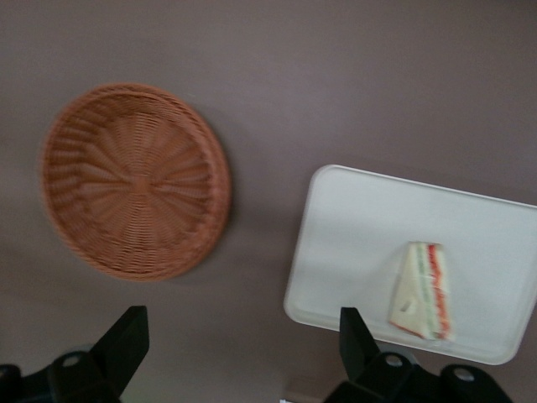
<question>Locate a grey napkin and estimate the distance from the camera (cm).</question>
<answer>Not found</answer>
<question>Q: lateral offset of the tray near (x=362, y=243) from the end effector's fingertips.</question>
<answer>Right by 15.9 centimetres</answer>
